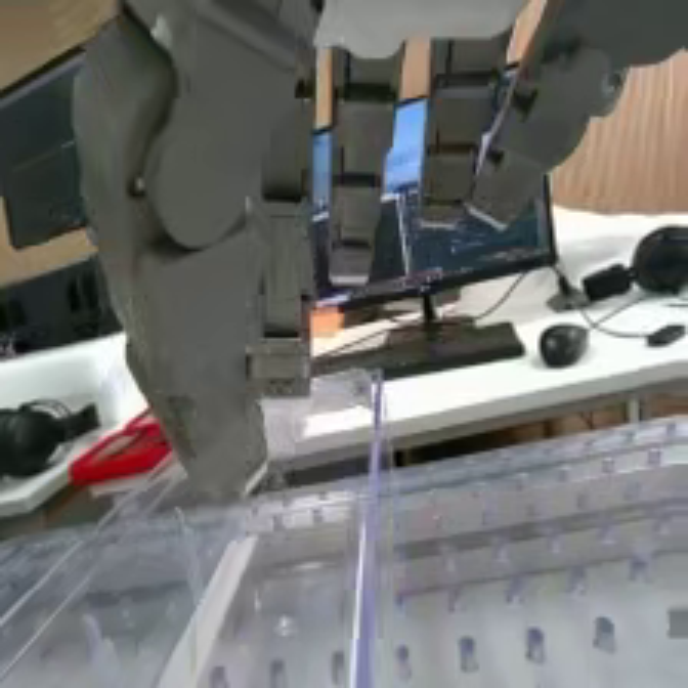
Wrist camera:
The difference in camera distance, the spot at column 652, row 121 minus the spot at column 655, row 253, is 142.0 cm.
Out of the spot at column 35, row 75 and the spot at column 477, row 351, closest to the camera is the spot at column 477, row 351.
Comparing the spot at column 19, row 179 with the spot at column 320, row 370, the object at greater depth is the spot at column 19, row 179.
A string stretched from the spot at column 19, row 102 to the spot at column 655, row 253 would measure 159.3 cm.
